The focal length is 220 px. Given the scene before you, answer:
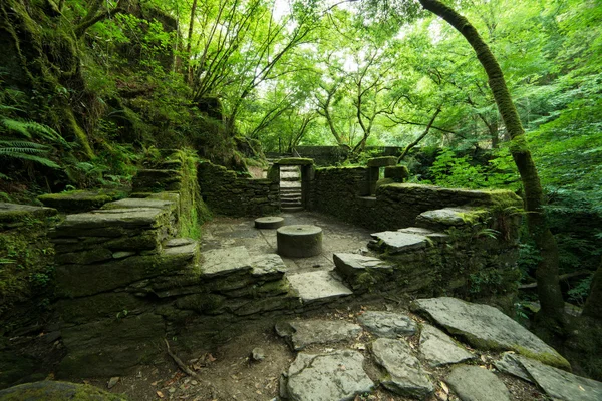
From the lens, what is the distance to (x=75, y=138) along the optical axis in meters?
3.55

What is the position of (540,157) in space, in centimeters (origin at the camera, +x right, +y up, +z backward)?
(514, 92, -468)

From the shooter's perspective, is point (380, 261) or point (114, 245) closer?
point (114, 245)

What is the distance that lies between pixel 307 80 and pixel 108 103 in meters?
9.83

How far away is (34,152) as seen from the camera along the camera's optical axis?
2969 mm

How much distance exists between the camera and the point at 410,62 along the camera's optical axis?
903 centimetres

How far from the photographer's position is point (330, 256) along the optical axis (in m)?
4.20

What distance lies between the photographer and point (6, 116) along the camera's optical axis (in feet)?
9.32

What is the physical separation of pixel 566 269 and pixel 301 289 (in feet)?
28.6

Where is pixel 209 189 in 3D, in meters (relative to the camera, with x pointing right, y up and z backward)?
(-3.05, 0.35, -7.24)

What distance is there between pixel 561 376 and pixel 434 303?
3.17ft

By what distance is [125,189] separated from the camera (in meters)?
3.52

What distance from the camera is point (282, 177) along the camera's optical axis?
11.4 meters

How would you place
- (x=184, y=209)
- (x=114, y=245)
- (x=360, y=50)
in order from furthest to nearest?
(x=360, y=50)
(x=184, y=209)
(x=114, y=245)

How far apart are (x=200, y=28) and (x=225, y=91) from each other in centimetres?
239

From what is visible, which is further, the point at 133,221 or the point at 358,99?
the point at 358,99

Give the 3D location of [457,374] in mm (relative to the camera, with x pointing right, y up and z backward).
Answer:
(1175, -1311, -1642)

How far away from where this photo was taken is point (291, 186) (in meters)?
10.2

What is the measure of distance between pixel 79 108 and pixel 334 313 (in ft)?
17.1

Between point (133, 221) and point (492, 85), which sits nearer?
point (133, 221)

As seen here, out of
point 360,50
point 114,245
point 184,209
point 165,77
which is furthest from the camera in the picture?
point 360,50

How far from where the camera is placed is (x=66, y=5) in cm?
402

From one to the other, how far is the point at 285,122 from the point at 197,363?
13750 millimetres
